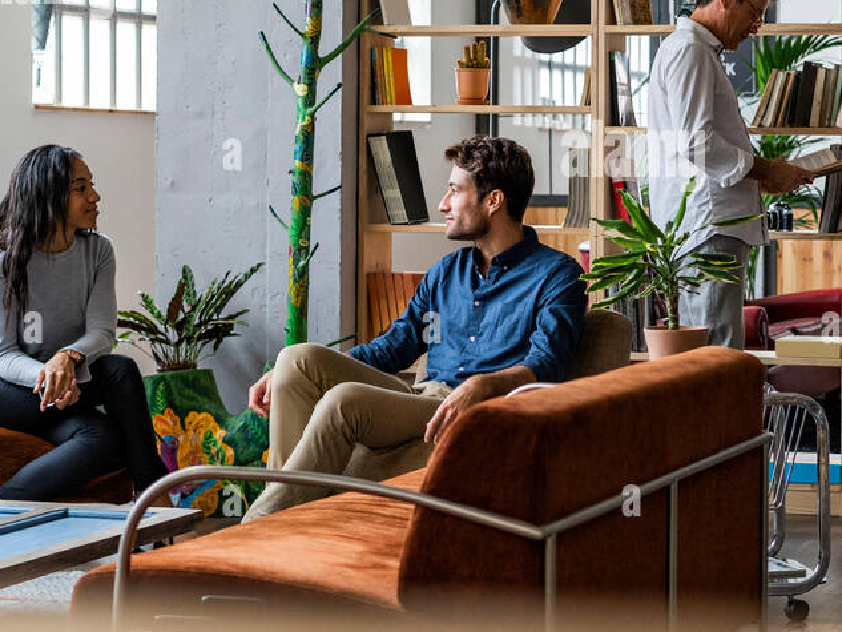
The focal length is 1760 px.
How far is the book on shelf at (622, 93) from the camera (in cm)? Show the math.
Edge pixels: (622, 52), (623, 127)
Physical span ≈ 24.8 cm
Span in pixels = √((623 − 622)² + (127 − 52)²) = 75 px
Depth = focal length × physical span / span in pixels = 1760 × 24.8 / 75 = 582.0 cm
